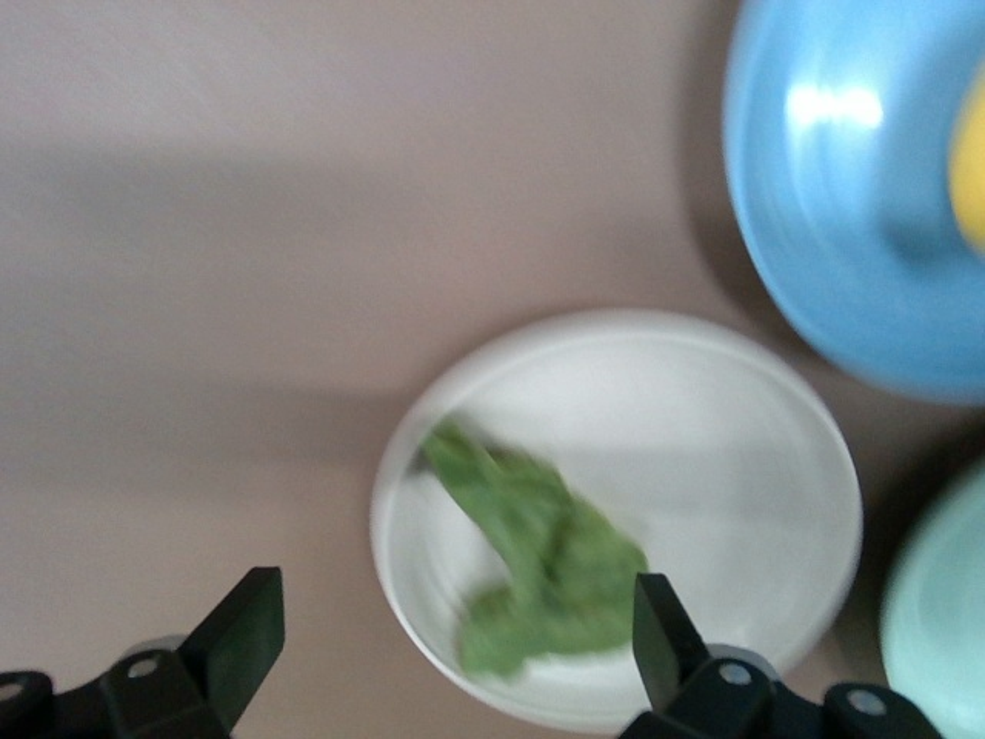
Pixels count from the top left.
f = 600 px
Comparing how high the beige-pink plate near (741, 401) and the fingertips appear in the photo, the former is higher.
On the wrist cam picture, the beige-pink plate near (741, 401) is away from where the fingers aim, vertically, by 1.8in up.
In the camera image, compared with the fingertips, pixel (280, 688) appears lower.
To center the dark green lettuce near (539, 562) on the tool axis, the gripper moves 1.1in right and 0.9in down.
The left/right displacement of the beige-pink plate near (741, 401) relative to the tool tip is 4.2in right.
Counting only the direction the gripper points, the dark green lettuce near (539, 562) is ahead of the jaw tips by 3.3in.
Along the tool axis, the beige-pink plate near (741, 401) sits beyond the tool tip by 3.0in.
